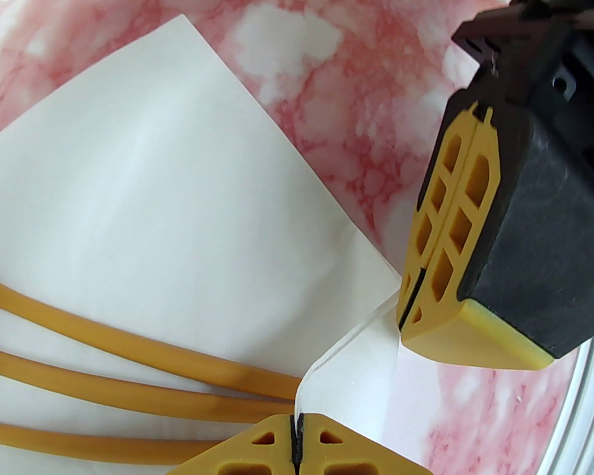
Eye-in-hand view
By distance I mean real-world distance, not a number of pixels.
direct distance the spot at x=308, y=182–the spot at x=476, y=98:
7 cm
the spot at x=371, y=196 z-depth:
14 cm
3D distance between the spot at x=395, y=302 and the paper napkin at x=122, y=177:
9 cm
farther target (the utensils at x=104, y=344, the tabletop at x=342, y=124):
The tabletop
more remote of the spot at x=476, y=98 and the paper napkin at x=122, y=177:
The paper napkin at x=122, y=177
the utensils at x=104, y=344 ↔ the spot at x=282, y=142 distance:
9 cm
